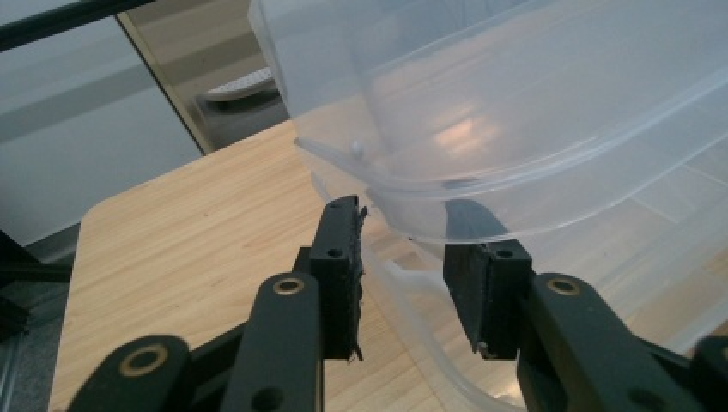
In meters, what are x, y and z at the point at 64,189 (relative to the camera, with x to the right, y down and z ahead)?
(-1.018, -0.053, 1.252)

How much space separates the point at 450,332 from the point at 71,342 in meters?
0.299

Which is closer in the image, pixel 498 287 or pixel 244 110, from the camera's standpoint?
pixel 498 287

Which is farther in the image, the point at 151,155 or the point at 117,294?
the point at 151,155

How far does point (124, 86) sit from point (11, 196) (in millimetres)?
521

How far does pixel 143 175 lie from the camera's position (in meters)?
1.341

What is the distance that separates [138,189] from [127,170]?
104.5 centimetres

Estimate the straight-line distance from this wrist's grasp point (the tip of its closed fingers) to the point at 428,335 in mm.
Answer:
145

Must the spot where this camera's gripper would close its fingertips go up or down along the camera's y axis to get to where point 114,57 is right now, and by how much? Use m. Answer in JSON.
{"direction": "up", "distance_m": 0.453}

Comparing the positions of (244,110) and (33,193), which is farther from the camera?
(244,110)

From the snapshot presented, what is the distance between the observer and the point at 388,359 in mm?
237

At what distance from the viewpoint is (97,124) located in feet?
3.897

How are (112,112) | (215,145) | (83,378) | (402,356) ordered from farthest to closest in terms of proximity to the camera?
(215,145), (112,112), (83,378), (402,356)

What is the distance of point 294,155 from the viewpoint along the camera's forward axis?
1.386 ft

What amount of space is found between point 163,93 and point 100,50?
7.82 inches

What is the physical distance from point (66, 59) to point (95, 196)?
0.468 m

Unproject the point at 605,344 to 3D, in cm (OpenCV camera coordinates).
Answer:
(3.6, 2.1, 5.5)

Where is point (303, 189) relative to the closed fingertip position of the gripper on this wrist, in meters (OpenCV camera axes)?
(-0.072, -0.023, 0.263)

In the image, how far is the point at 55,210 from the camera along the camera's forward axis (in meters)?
1.278

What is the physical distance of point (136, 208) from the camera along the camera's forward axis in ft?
1.343

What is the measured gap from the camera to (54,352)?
1038 millimetres

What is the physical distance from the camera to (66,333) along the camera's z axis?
0.999 feet

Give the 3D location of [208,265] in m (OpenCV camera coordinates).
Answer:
(-0.138, 0.053, 0.328)

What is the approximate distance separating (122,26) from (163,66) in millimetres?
151

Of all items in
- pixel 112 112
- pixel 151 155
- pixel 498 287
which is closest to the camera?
pixel 498 287

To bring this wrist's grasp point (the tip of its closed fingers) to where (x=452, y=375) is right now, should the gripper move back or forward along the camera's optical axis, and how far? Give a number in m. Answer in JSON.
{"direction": "forward", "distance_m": 0.103}

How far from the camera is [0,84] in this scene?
104.0cm
